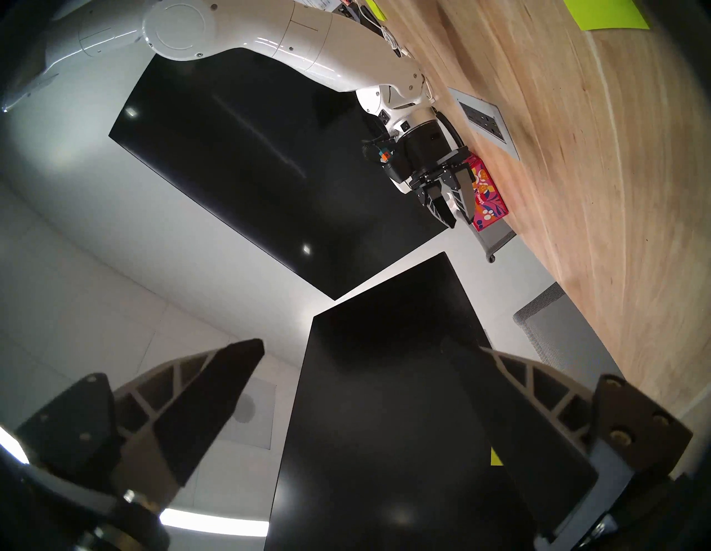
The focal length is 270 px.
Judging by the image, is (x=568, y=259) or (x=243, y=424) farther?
(x=243, y=424)

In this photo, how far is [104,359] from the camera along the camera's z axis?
58.23 inches

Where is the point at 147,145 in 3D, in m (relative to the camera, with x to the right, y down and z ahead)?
(-1.016, -0.630, 1.162)

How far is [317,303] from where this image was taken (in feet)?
7.03

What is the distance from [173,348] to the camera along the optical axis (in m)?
1.92

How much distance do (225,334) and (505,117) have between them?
8.380 feet

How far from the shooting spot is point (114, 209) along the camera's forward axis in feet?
4.87

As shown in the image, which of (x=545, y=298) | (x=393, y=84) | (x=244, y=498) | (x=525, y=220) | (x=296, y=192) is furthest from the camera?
(x=244, y=498)

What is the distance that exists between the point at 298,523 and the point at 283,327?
6.940 ft

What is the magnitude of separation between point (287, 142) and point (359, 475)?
4.319 feet

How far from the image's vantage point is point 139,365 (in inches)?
65.33

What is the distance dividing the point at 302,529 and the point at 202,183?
150.5 centimetres

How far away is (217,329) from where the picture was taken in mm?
2321

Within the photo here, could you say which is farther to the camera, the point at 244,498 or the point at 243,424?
the point at 243,424

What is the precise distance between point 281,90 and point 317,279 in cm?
112.3

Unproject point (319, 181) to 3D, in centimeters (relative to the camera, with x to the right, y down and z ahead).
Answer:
(-17.6, -47.9, 138.3)

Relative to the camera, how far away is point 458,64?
0.43 meters

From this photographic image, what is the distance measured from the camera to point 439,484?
0.26 metres

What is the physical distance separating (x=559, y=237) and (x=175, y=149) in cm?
156.7

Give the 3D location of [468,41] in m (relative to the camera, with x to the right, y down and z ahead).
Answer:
(0.164, -0.329, 0.324)

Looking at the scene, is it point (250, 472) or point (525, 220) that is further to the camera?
point (250, 472)

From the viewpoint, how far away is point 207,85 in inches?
40.88

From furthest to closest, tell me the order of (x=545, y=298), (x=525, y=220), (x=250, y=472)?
(x=250, y=472)
(x=545, y=298)
(x=525, y=220)
